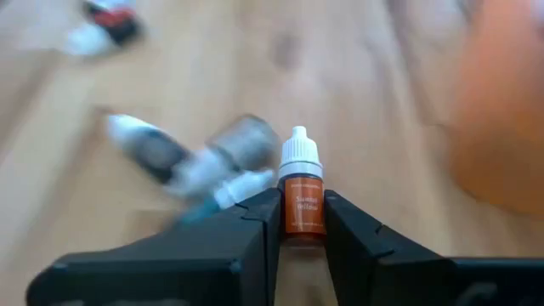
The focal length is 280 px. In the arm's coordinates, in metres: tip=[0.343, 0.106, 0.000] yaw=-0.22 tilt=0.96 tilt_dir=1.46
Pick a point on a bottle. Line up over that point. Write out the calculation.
Bottle: at (301, 167)
Where the gripper would land: (304, 200)
Gap right in the picture ≈ 0.000 m
Gap up in the picture ≈ 0.008 m
Picture right, in the arm's axes = (cos(yaw), sin(yaw)) = (cos(-0.22), sin(-0.22)) = (0.976, -0.218)
Picture up, in the arm's axes = (-sin(yaw), cos(yaw)) = (0.218, 0.976)
Move = gap right × picture right + gap up × picture up = 0.000 × (0.976, -0.218) + 0.008 × (0.218, 0.976) = (0.002, 0.008) m
Target = tip + move = (0.343, 0.106) + (0.002, 0.008) = (0.345, 0.114) m
Length of the move = √(0.002² + 0.008²) = 0.008 m
Lined up already (within 0.02 m)? 0.008 < 0.02, so yes
